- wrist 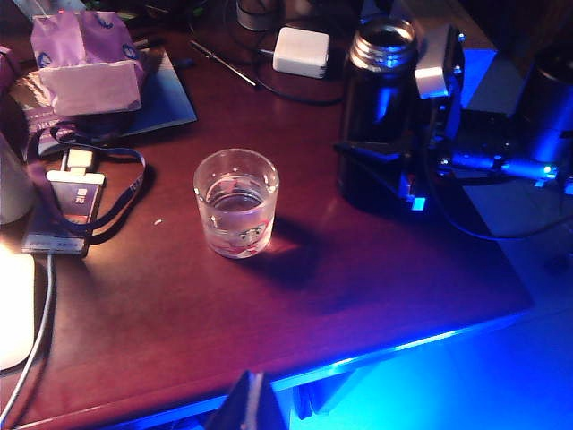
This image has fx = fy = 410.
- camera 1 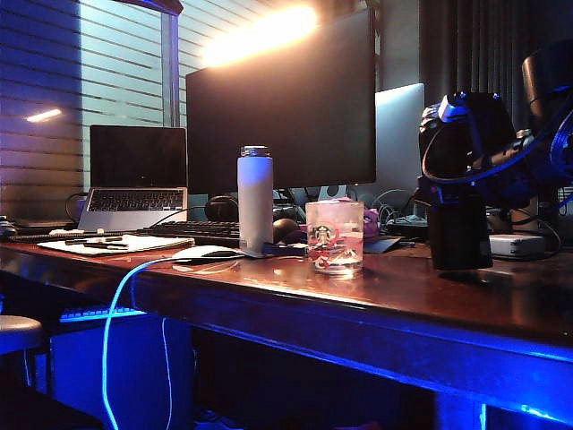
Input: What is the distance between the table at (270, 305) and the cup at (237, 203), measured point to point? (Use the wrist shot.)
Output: Looks like 11.3 cm.
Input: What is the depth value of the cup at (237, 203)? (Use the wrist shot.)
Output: I'd say 43.1 cm.
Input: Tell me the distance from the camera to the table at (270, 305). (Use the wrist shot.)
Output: 40.8 cm from the camera.
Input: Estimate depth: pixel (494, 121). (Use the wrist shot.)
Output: Depth: 37.5 cm.
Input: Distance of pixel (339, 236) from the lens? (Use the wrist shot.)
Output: Roughly 46.1 cm.
